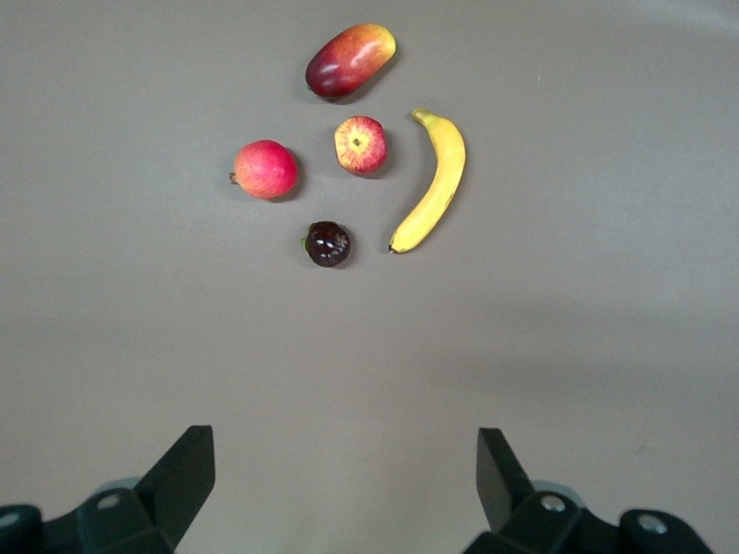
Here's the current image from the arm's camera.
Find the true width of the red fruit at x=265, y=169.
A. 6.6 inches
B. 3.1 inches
B.
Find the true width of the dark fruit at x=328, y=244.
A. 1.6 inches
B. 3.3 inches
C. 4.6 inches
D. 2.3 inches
D.
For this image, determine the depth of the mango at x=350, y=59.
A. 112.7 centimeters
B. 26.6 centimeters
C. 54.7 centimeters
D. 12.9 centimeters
C.
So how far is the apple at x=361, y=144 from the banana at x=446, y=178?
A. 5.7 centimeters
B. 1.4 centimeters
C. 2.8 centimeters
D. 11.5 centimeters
D.
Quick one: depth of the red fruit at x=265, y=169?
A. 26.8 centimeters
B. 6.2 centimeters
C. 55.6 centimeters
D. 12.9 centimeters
C.
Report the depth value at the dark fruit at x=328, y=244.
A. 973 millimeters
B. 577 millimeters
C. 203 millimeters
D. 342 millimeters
B.
